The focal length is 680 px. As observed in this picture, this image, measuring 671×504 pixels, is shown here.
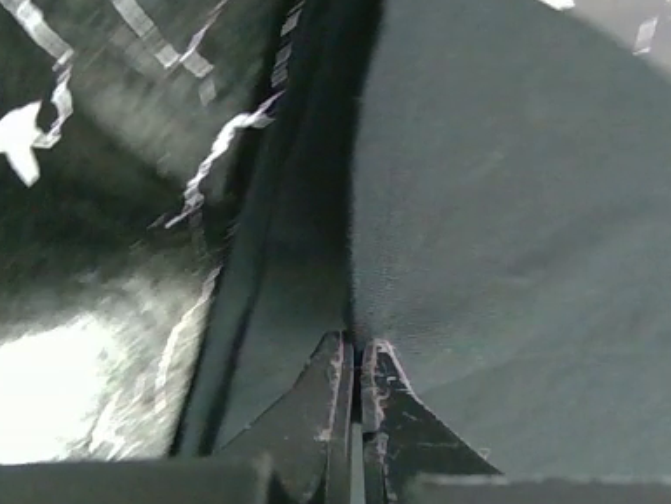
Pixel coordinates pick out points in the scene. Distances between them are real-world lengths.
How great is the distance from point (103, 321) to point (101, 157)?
0.038 m

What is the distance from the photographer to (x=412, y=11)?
0.161 metres

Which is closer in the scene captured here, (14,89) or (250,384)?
(14,89)

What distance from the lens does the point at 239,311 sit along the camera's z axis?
17.2 cm

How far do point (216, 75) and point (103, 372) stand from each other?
7.2 cm

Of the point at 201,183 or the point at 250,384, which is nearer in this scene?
the point at 201,183

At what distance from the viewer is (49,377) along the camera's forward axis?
15.3 centimetres

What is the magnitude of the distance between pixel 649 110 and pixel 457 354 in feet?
0.345

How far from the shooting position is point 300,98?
0.527 feet

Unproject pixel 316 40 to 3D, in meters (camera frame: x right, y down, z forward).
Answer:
(-0.004, -0.049, 0.158)

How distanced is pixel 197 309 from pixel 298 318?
0.026 meters

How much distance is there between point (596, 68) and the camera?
0.676 ft

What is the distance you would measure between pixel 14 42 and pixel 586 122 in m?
0.159

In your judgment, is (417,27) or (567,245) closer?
(417,27)

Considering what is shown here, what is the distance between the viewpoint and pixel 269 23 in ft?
0.499

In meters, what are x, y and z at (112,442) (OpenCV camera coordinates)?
(-0.054, 0.046, 0.167)

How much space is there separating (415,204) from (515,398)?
0.097m

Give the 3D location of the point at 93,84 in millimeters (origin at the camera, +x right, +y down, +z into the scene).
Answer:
(-48, -33, 137)

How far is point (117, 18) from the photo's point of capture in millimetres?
135

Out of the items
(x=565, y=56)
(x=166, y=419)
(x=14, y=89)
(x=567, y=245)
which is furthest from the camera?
(x=567, y=245)

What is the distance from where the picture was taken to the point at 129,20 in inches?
5.38

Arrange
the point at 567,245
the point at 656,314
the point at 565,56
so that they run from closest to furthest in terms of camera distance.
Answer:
the point at 565,56 → the point at 567,245 → the point at 656,314

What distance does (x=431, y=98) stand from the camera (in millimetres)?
173
